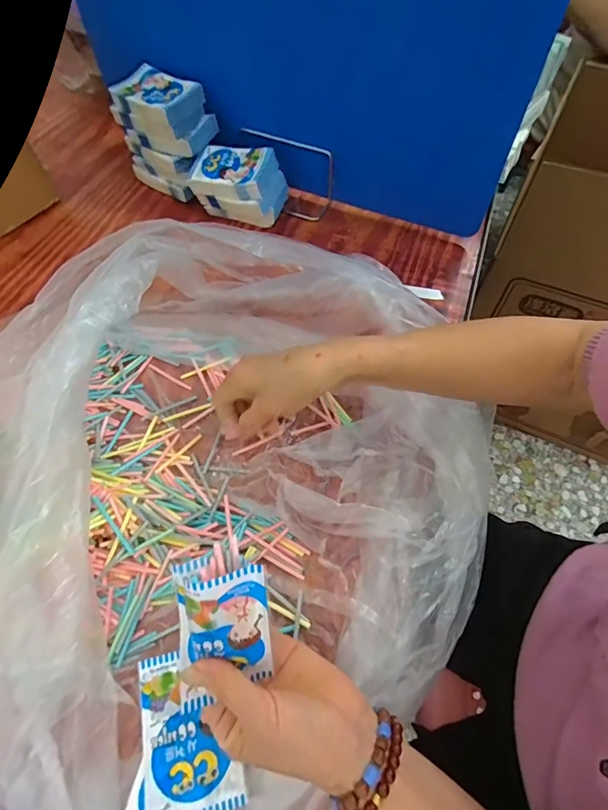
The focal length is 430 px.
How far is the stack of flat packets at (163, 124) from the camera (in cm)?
61.8
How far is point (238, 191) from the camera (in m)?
0.567
